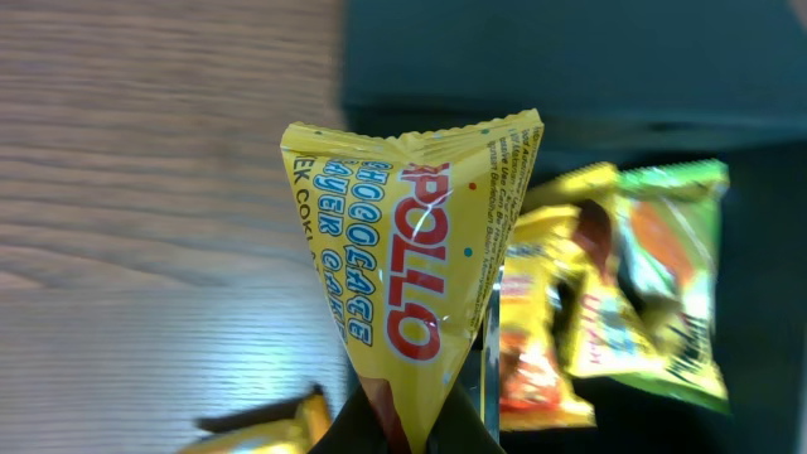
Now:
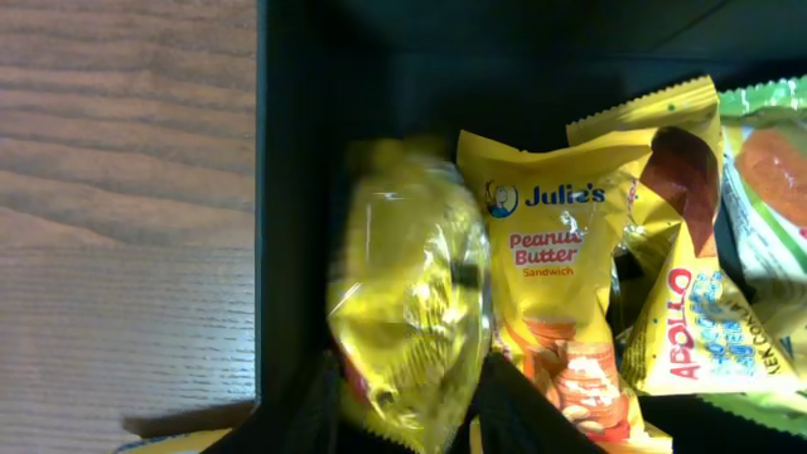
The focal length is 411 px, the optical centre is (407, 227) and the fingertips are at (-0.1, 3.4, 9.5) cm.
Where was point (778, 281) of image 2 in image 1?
[657, 297]
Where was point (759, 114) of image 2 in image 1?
[643, 190]
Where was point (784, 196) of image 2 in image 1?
[655, 245]
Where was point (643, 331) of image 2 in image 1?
[571, 336]
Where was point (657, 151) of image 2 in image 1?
[578, 219]
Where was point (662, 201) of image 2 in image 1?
[581, 251]
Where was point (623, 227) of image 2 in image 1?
[559, 269]
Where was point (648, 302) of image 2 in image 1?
[573, 318]
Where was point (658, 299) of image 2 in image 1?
[579, 316]
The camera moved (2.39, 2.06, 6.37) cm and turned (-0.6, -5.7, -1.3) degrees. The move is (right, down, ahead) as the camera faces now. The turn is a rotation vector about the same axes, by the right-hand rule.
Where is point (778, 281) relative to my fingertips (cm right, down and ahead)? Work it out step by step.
Same point in image 1: (657, 297)
Lens distortion: small
Corrected for the turn = (657, 297) rotated by (0.6, 5.7, 1.3) degrees = (714, 304)
Disparity in x = 714 − 778 = -64 px
Pixels from centre = 714 − 407 = 307 px
Depth = (focal length × move right − pixels from centre × move ahead) ÷ disparity = (411 × 2.39 − 307 × 6.37) ÷ (-64) = (982.29 − 1955.59) ÷ (-64) = -973.3 ÷ (-64) = 15.2 cm
Right of the camera ≈ 13.9 cm
Down from the camera ≈ 2.1 cm
Offset = (right, down, depth) − fingertips = (13.9, 2.1, 15.2) − (-0.1, 3.4, 9.5) = (14.0, -1.3, 5.7) cm
Between the fingers? no
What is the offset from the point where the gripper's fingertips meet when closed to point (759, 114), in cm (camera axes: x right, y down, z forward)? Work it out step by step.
Same point in image 1: (643, 190)
Lens distortion: small
Corrected for the turn = (643, 190) rotated by (0.6, 5.7, 1.3) degrees = (702, 189)
Disparity in y = 189 − 114 = 75 px
Pixels from centre = 189 − 227 = -38 px
Depth = (focal length × move down − pixels from centre × move ahead) ÷ disparity = (411 × 2.06 − (-38) × 6.37) ÷ 75 = (846.66 − (-242.06)) ÷ 75 = 1088.72 ÷ 75 = 14.5 cm
Right of the camera ≈ 12.6 cm
Down from the camera ≈ -4.1 cm
Offset = (right, down, depth) − fingertips = (12.6, -4.1, 14.5) − (-0.1, 3.4, 9.5) = (12.7, -7.5, 5.0) cm
Between the fingers? no
